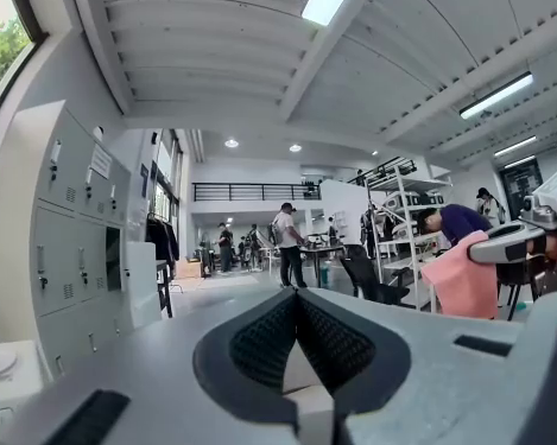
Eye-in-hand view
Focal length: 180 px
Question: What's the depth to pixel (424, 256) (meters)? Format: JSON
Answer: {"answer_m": 2.120}

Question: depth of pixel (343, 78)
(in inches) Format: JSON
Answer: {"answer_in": 60.4}

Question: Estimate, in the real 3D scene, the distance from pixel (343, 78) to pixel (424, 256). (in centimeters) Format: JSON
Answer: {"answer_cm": 261.2}

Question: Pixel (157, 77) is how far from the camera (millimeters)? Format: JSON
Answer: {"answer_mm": 1288}

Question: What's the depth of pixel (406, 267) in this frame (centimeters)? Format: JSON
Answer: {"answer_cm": 172.3}

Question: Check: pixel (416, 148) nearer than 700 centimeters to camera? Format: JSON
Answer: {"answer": true}

